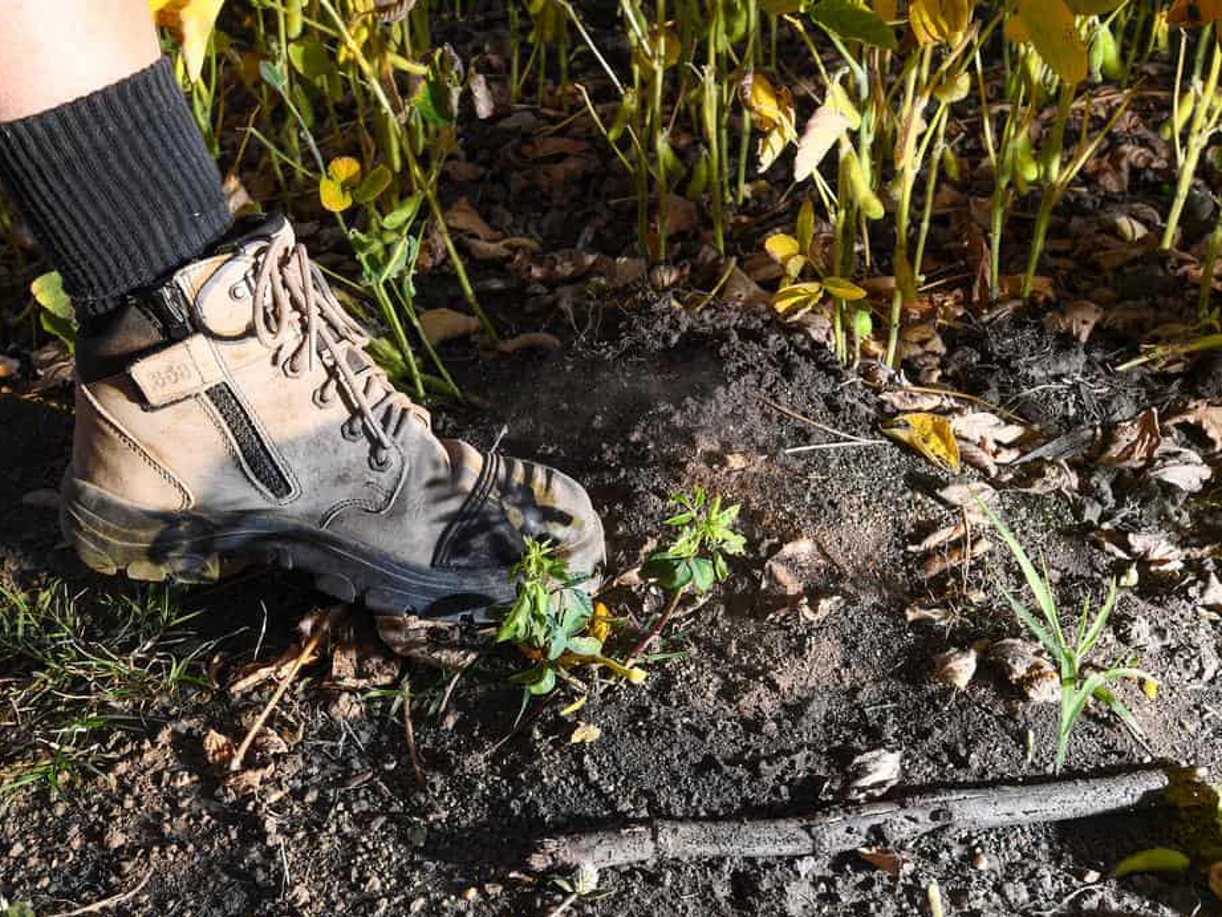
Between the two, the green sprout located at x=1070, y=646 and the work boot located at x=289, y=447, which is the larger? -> the work boot
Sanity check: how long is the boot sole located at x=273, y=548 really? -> 312 millimetres
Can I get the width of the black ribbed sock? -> 106 millimetres
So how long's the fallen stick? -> 321 millimetres
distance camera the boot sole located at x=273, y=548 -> 909 millimetres
